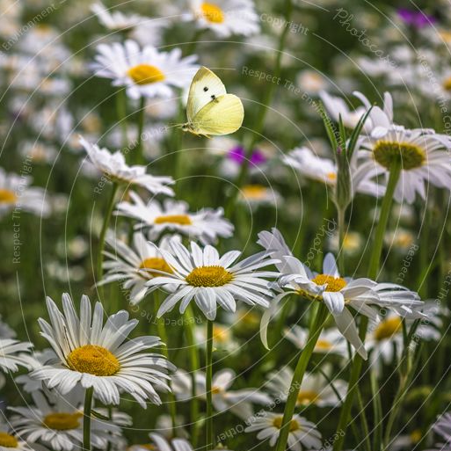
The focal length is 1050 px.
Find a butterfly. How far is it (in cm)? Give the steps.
Pixel: (212, 106)
Opposite edges: (197, 71), (223, 134)
Size in the image = sqrt((223 - 197)^2 + (134 - 71)^2) = 68 px
Real size: about 2.4 cm
Depth = focal length * real size / size in the image = 1050 * 2.4 / 68 = 37.1 cm
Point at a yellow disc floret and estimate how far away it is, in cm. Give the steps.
Pixel: (398, 155)
Opposite edges: (372, 151), (425, 158)
Size in the image = sqrt((425 - 372)^2 + (158 - 151)^2) = 53 px
Real size: about 1.9 cm
Depth = focal length * real size / size in the image = 1050 * 1.9 / 53 = 37.6 cm
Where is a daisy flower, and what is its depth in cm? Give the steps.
Pixel: (331, 289)
Opposite edges: (258, 242), (410, 312)
Size in the image = sqrt((410 - 258)^2 + (312 - 242)^2) = 167 px
Real size: about 5.3 cm
Depth = focal length * real size / size in the image = 1050 * 5.3 / 167 = 33.3 cm
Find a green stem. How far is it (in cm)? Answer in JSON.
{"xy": [365, 321], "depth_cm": 35.3}
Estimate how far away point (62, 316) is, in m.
0.346
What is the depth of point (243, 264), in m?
0.340
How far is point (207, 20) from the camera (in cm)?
41.1
